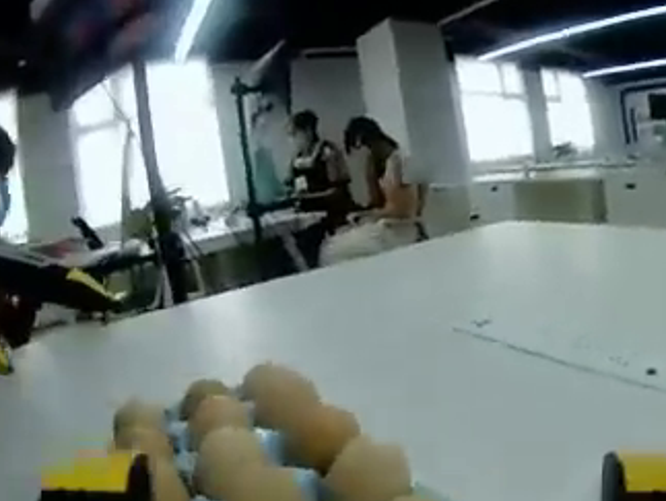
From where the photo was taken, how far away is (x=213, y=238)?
85.06 inches

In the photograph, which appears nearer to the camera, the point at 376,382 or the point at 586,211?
the point at 376,382

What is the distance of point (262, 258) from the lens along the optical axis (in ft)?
7.605

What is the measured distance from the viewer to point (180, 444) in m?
0.236

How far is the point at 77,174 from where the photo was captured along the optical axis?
3.816 m

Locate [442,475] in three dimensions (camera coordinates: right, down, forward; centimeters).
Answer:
(6.0, 12.9, 21.9)

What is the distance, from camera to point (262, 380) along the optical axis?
285 millimetres

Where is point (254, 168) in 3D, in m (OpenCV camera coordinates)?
(-0.371, -0.386, 1.992)

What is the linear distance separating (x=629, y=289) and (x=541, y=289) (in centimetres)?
11.7

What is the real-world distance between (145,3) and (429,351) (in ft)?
2.601

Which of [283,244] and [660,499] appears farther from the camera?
[283,244]

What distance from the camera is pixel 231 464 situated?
18.3 cm

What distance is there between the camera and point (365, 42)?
4.338 m

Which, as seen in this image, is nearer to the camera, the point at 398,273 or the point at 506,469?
the point at 506,469

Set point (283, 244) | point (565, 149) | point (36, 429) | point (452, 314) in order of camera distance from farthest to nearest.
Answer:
point (565, 149) → point (283, 244) → point (452, 314) → point (36, 429)

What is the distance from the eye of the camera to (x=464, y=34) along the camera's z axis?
15.620 ft

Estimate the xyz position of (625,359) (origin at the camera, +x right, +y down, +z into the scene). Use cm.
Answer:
(23.5, 8.9, 28.5)

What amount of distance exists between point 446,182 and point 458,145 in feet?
1.517

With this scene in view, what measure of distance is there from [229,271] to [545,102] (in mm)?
5138

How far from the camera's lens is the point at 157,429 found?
0.228 meters

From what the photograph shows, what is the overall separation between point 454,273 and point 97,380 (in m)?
0.526

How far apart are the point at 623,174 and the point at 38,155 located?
498.3 centimetres

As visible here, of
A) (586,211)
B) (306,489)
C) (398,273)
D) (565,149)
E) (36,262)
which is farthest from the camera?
(565,149)
